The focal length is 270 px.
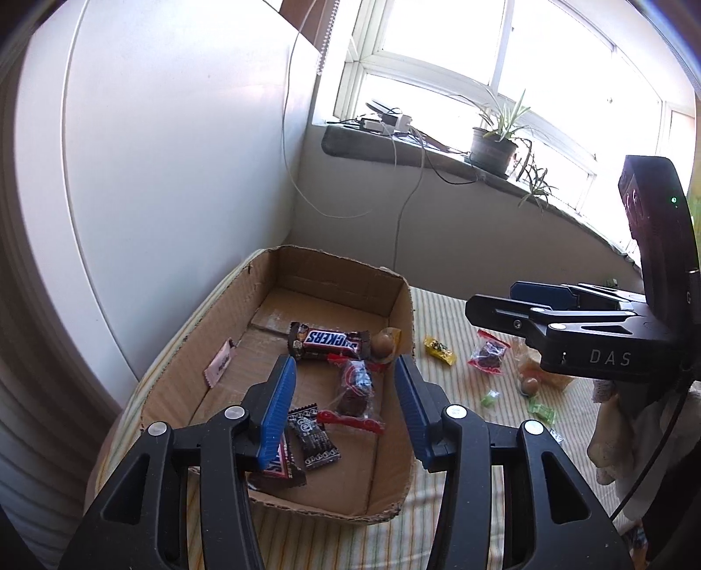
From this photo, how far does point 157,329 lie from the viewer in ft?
0.771

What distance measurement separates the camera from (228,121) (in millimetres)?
260

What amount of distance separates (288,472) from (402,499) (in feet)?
0.273

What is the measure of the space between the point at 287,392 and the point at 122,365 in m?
0.193

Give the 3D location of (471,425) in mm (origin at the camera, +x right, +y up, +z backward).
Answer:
(38, -40, -68)

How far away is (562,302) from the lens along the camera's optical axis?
6.11 inches

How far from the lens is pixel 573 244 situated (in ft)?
2.147

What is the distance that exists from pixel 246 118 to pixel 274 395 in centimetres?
36.8

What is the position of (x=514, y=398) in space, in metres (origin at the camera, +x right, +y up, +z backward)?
(0.211, -0.133, -0.270)

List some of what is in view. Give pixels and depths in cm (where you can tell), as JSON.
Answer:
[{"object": "small black-wrapped candy", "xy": [313, 439], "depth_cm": 18.3}, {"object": "cardboard box", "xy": [397, 307]}, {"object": "round gold-wrapped sweet", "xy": [384, 344], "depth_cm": 26.8}, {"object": "pink sachet", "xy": [220, 363], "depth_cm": 21.8}]

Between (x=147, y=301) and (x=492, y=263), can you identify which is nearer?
(x=147, y=301)

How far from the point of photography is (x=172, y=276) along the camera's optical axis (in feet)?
0.824

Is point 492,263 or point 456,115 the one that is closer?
point 492,263

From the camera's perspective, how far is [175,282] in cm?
26.1

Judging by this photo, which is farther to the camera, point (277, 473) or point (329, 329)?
point (329, 329)

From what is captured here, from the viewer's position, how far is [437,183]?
0.631 meters

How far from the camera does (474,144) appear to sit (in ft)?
2.045

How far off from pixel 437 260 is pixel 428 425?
729 millimetres
